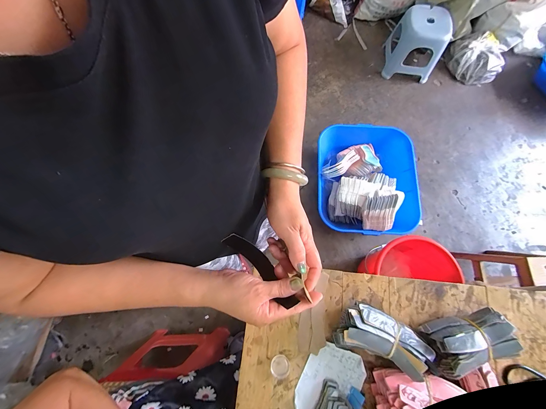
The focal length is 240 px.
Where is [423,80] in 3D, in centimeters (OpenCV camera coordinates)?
(97.9, -81.0, 156.6)

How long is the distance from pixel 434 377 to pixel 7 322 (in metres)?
1.482

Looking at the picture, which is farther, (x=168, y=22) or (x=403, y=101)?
(x=403, y=101)

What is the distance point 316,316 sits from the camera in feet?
1.959

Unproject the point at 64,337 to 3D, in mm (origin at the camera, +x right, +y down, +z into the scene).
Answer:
(-1014, 648, 1174)

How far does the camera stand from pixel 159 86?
16.1 cm

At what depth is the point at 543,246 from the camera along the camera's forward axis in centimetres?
131.4

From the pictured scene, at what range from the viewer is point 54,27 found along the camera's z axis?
12.5cm

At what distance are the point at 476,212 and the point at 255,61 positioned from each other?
1.681 meters

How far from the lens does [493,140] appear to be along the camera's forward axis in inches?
57.68

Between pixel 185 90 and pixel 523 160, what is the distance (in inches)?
80.46

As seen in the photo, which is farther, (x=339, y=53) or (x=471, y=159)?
(x=339, y=53)

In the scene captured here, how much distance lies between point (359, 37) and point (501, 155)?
119.8 cm

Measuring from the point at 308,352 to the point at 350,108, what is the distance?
145.1 cm

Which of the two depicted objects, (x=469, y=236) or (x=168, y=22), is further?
(x=469, y=236)

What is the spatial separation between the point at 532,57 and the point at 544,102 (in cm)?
34.5

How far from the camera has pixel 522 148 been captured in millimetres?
1456

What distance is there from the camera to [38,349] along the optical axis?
1083 mm

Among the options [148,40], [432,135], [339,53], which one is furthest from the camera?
[339,53]

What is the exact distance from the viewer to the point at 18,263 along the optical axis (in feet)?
0.673

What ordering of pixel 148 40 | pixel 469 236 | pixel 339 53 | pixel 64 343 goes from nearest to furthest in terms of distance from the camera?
1. pixel 148 40
2. pixel 64 343
3. pixel 469 236
4. pixel 339 53

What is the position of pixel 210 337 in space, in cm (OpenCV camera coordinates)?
(-30.1, 64.4, 116.1)

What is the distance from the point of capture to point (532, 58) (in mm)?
1576
